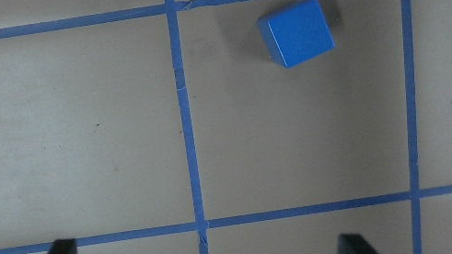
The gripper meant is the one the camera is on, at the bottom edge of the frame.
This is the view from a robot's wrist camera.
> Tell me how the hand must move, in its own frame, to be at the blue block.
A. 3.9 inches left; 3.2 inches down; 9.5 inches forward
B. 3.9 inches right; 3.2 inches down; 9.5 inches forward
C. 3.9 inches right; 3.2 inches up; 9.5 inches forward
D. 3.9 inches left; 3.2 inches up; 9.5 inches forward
C. 3.9 inches right; 3.2 inches up; 9.5 inches forward
